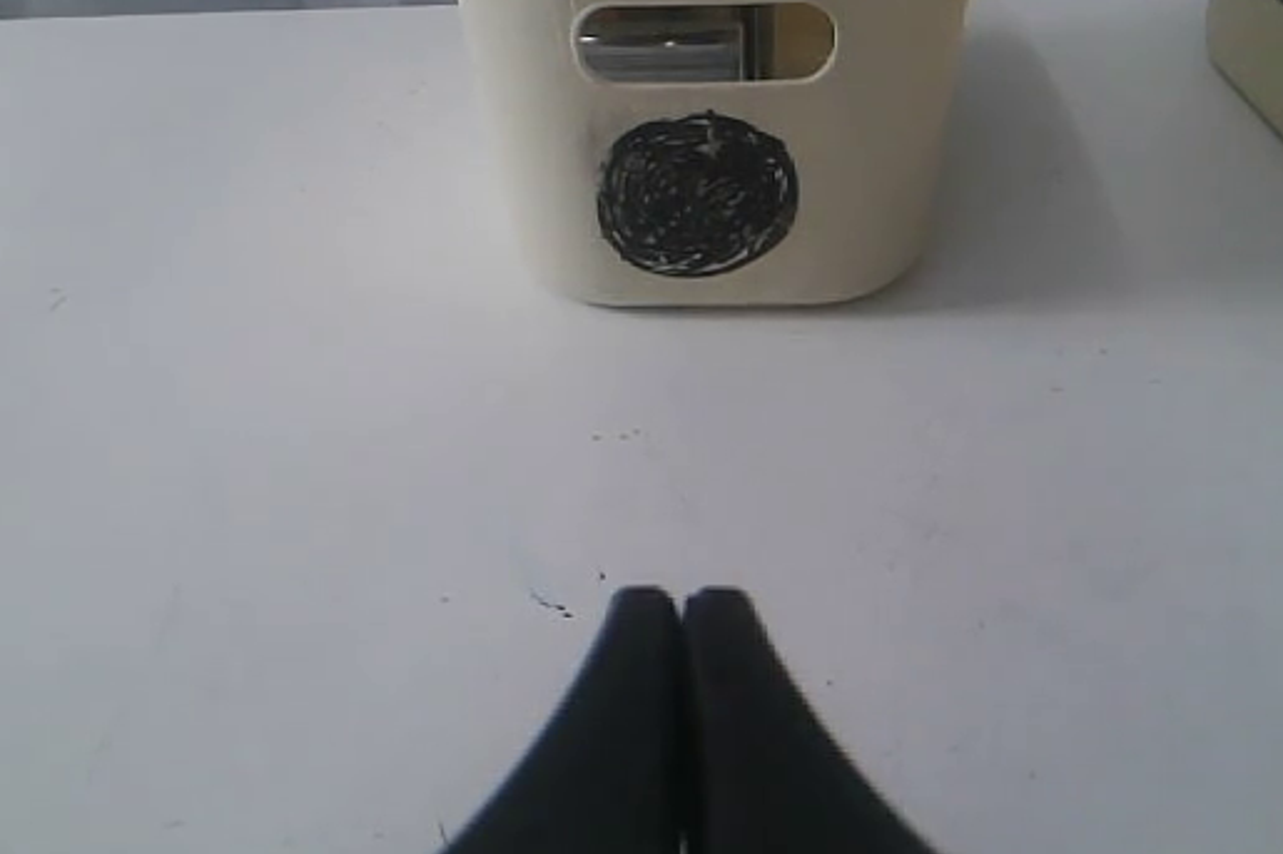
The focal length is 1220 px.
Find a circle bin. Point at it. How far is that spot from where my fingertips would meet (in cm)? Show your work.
Where the fingertips would meet: at (681, 677), depth ≈ 12.0 cm
Circle bin: at (708, 183), depth ≈ 40.4 cm
Forward = object depth - fingertip depth = 40.4 - 12.0 = 28.4 cm
Right of the fingertips ≈ 1.3 cm
Down from the fingertips ≈ -8.7 cm
Straight-line distance = sqrt(forward^2 + right^2 + down^2) = sqrt(28.4^2 + 1.3^2 + (-8.7)^2) = 29.7 cm
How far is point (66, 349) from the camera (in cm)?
43.8
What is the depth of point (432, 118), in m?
0.585
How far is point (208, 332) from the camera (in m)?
0.445
